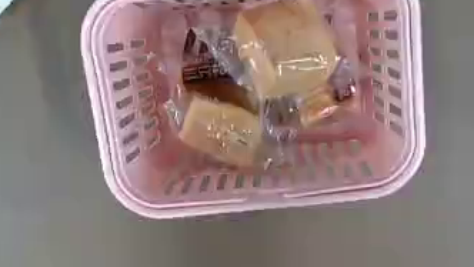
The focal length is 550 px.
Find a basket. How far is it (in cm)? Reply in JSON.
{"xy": [253, 199], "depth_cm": 47.8}
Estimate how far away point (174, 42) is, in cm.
60.0
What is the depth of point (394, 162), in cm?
47.5
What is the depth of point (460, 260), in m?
0.64
